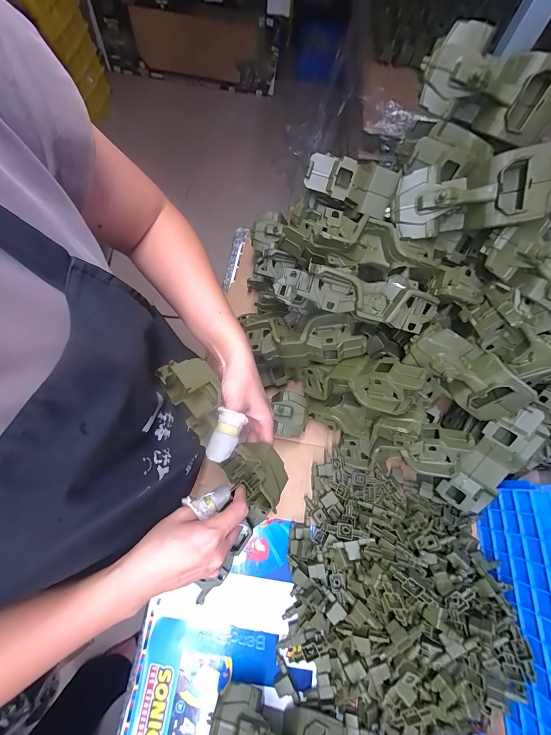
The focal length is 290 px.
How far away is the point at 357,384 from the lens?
427 mm

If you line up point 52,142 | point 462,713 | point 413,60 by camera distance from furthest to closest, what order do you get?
point 413,60
point 462,713
point 52,142

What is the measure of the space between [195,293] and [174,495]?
25.1 cm

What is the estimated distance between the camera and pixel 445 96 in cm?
39.0

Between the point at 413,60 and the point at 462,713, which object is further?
the point at 413,60

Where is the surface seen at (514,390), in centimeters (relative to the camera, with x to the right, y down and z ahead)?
(31.6, 3.4, 39.0)

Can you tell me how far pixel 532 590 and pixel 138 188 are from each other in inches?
26.60

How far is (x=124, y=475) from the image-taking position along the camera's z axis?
0.764ft

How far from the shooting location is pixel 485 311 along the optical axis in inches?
15.48

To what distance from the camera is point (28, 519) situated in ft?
0.510

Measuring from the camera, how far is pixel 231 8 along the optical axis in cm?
181.3

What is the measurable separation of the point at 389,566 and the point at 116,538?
350 mm

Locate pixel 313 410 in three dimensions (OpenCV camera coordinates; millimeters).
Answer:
(63, 76, 483)

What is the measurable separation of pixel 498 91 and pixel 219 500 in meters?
0.587

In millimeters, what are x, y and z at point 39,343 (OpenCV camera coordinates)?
(-133, -12, 157)

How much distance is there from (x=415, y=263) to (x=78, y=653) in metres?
1.440

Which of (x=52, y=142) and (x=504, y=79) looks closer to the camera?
(x=52, y=142)

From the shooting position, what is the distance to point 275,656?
0.400 metres

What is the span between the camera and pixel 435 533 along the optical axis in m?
0.447

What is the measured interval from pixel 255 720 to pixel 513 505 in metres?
0.450

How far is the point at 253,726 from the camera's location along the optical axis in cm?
32.1

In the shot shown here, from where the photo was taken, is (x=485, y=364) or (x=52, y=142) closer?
(x=52, y=142)

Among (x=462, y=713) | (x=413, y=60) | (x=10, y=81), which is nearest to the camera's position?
(x=10, y=81)
